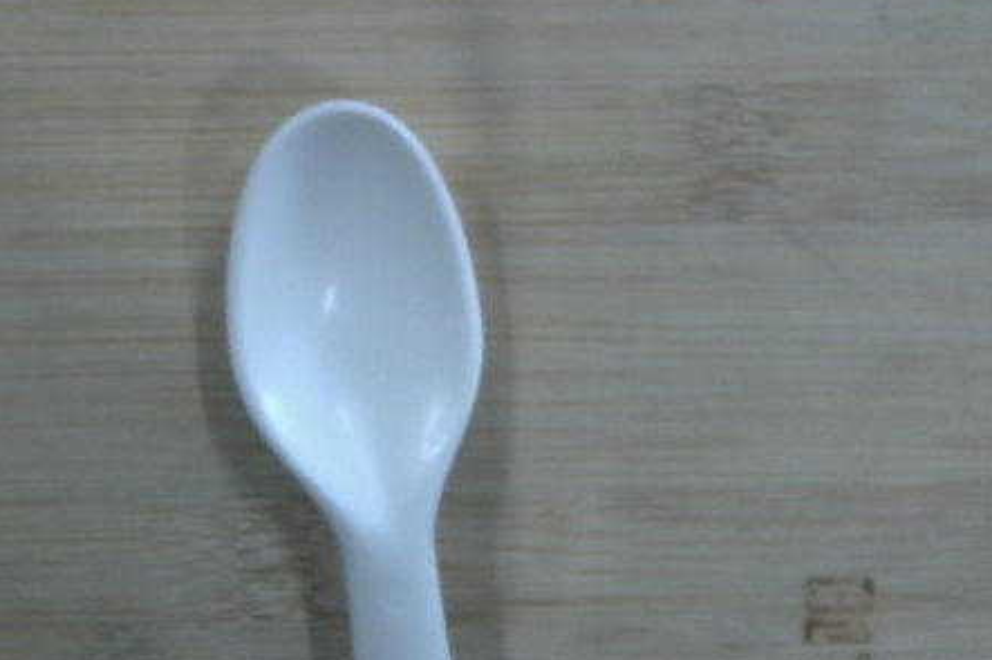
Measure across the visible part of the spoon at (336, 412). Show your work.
Physical size ≈ 2.9 cm
Endpoints: (251, 412), (469, 412)
Apparent size = 469 − 251 = 218 px
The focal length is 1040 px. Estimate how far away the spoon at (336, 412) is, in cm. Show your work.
Depth = focal length × physical size ÷ apparent size = 1040 × 2.9 ÷ 218 = 13.8 cm
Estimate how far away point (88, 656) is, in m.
0.150
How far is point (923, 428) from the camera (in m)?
0.147
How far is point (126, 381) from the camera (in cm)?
14.6
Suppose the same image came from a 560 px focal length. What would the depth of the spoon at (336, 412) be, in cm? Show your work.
Depth = focal length × physical size ÷ apparent size = 560 × 2.9 ÷ 218 = 7.4 cm
